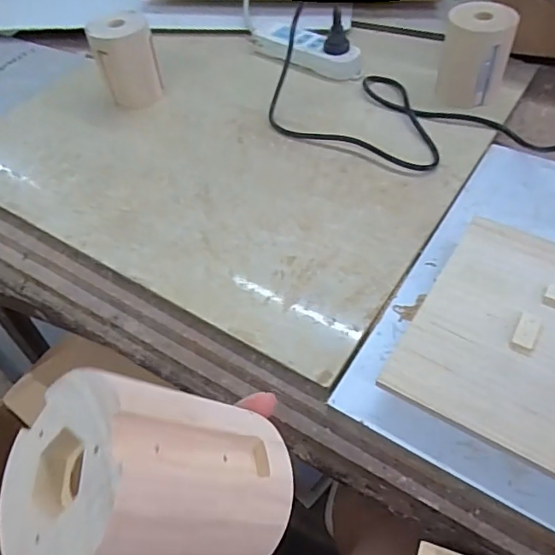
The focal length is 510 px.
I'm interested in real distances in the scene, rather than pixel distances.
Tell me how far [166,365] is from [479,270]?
11.90 inches

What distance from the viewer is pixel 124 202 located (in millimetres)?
579

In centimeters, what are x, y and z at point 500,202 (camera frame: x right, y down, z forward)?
(24.0, -8.0, 55.1)

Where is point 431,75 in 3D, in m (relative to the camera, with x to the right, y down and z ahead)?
(0.205, -0.269, 0.681)

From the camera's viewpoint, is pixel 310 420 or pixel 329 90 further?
pixel 329 90

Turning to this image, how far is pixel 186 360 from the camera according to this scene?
1.560 ft

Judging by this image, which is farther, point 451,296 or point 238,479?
point 451,296

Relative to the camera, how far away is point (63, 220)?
1.840 ft

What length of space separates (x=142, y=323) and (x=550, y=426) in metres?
0.36

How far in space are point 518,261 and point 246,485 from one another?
0.34 m

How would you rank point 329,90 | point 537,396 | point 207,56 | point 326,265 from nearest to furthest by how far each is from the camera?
point 537,396, point 326,265, point 329,90, point 207,56

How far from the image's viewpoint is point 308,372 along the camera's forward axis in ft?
1.42

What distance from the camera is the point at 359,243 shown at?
1.708ft

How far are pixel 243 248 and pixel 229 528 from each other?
0.34 m

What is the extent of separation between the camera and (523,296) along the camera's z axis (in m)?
0.43

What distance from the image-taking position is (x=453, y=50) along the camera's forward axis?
2.016 feet

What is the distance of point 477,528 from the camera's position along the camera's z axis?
1.217 feet

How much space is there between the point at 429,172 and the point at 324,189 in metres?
0.12

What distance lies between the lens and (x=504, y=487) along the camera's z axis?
1.219ft

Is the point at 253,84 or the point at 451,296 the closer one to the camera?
the point at 451,296

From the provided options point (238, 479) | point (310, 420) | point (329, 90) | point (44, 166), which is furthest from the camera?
point (329, 90)

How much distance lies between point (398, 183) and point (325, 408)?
10.91 inches

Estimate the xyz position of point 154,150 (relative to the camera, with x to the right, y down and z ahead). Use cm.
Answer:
(-15.2, -15.7, 63.2)
